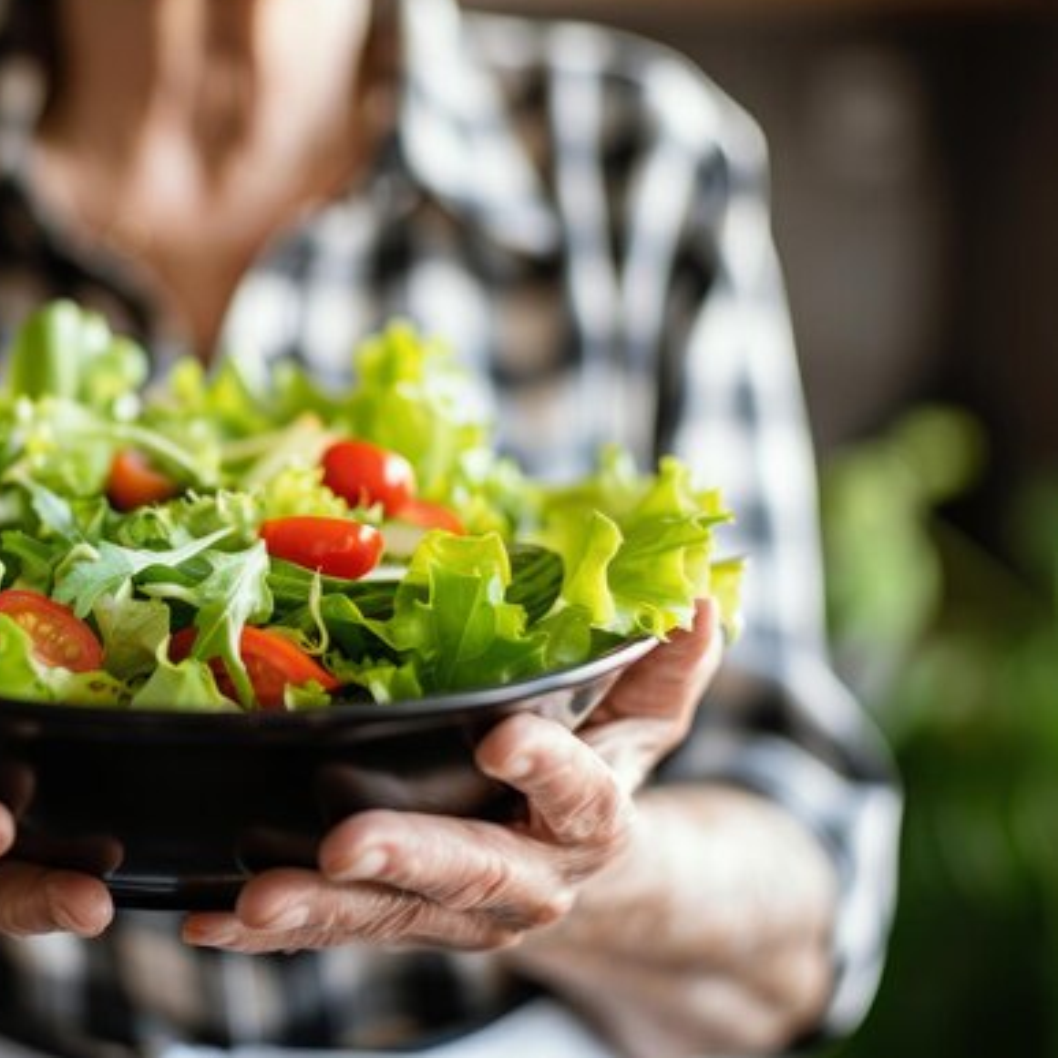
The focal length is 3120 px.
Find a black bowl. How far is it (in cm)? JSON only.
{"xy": [181, 769], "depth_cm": 71.7}
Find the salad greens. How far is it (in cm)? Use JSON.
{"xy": [209, 534], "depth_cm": 79.3}
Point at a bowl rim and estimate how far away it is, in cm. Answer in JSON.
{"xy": [170, 717], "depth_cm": 69.2}
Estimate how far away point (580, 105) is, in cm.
118.7
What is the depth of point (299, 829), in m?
0.732
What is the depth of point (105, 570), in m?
0.752
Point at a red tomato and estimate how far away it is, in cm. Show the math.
Position in the image: (261, 665)
Endpoints: (170, 646), (337, 682)
Size in the image = sqrt((337 - 170)^2 + (682 - 646)^2) = 171 px
Physical size ≈ 4.0 cm
Distance from the camera = focal length * physical size / size in the image = 3120 * 4.0 / 171 = 73.0 cm
